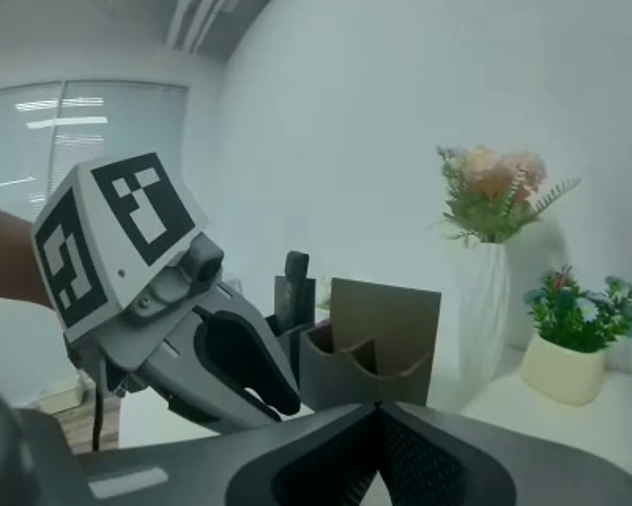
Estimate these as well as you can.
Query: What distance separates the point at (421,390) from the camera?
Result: 19.1 cm.
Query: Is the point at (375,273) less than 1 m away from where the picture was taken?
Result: Yes.
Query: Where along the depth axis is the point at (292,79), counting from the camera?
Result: 99.7 cm.
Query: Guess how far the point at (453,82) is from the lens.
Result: 42.5 cm.
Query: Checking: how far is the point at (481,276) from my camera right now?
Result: 25.7 cm.
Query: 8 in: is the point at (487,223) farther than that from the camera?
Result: Yes.
